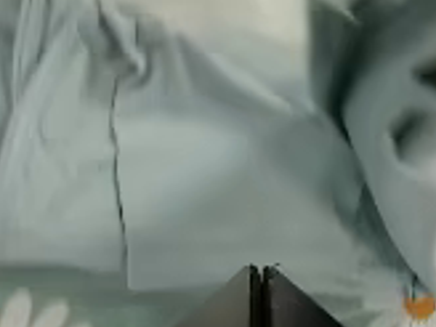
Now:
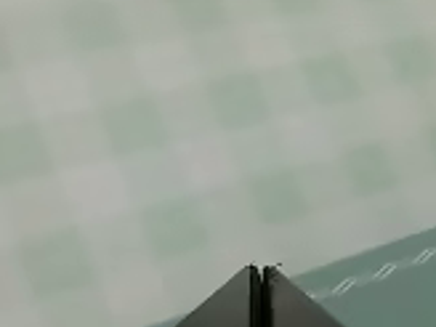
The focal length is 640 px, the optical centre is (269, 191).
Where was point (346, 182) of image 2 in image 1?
[291, 61]
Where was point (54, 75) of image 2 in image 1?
out of view
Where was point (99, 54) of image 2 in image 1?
out of view
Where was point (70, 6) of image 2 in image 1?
out of view
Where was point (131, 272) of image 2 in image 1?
[61, 78]
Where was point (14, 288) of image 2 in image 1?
out of view
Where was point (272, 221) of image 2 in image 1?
[215, 75]
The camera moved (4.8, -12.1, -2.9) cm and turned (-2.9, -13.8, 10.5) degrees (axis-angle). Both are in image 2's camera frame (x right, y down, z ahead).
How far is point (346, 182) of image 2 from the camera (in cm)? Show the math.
In image 1: (291, 61)
Lens distortion: small
With the camera's turn undone = (291, 61) rotated by (2.9, 13.8, -10.5) degrees = (421, 5)
Parallax in y = 5 - 182 = -177 px
Pixels from centre = 5 - 191 = -186 px
Depth = (focal length · move down - pixels from centre · move ahead) / parallax = (640 · (-12.1) - (-186) · (-2.9)) / (-177) = (-7744 - 539.4) / (-177) = -8283.4 / (-177) = 46.8 cm
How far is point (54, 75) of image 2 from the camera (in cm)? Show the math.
In image 1: out of view, so can't triangulate
Depth by eye ≈ 41.0 cm
